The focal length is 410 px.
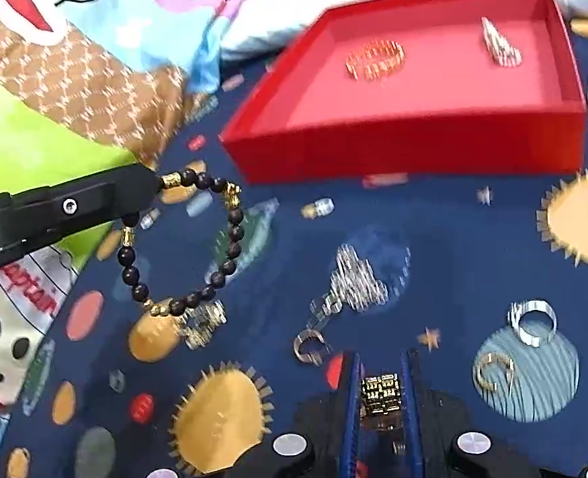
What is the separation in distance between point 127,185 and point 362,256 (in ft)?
0.456

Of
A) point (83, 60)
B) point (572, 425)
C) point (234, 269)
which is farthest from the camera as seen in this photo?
point (83, 60)

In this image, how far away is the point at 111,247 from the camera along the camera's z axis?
0.381 metres

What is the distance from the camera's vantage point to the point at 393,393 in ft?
0.384

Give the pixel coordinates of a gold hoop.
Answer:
(493, 372)

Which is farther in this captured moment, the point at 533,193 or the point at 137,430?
the point at 137,430

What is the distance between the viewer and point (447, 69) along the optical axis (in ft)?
1.061

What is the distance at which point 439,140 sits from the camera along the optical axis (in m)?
0.226

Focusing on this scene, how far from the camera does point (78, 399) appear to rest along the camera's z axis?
0.901ft

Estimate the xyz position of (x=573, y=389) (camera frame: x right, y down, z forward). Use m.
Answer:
(0.117, 0.065, 0.140)

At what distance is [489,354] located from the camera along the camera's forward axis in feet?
0.554

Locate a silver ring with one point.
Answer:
(533,321)

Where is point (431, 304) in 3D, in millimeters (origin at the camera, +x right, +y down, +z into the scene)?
(68, 33, 198)

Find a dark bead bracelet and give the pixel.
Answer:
(197,241)

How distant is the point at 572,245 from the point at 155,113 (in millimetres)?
461

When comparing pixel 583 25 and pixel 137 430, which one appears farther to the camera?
pixel 583 25

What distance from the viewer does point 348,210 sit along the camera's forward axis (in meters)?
0.264

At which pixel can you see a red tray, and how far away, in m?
(412, 146), 0.238 m

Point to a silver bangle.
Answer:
[501,42]

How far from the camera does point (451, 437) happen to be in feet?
0.252

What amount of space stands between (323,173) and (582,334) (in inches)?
7.66

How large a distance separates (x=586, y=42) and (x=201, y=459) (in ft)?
1.449

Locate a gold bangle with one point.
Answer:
(375, 59)
